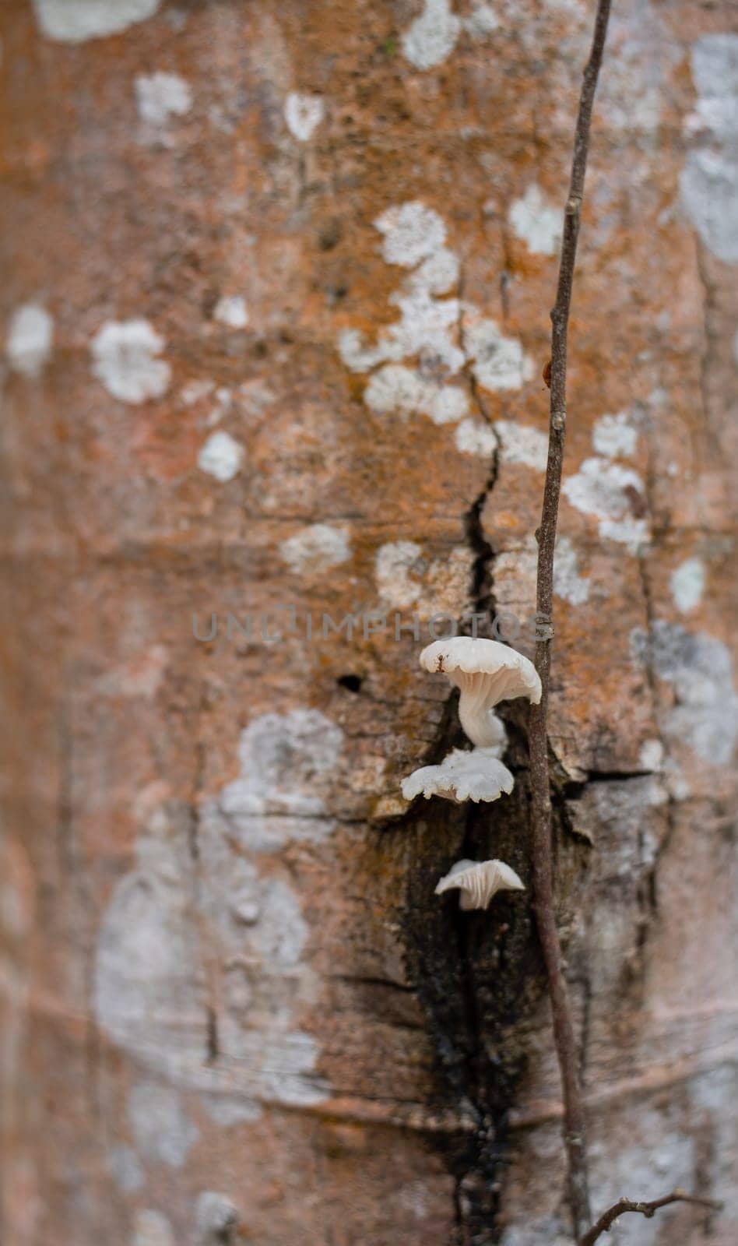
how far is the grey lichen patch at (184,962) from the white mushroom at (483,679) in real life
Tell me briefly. Best guess: 3.9 inches.
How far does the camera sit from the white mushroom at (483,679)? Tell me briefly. Depth: 9.6 inches.
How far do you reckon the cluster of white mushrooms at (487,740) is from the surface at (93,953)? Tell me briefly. Around 4.4 inches.
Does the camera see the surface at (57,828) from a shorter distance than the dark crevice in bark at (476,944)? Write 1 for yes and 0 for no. 0
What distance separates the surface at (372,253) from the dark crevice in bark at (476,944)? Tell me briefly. 5.9 inches
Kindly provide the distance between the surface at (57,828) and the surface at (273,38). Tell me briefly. I'd say 7.5 inches.
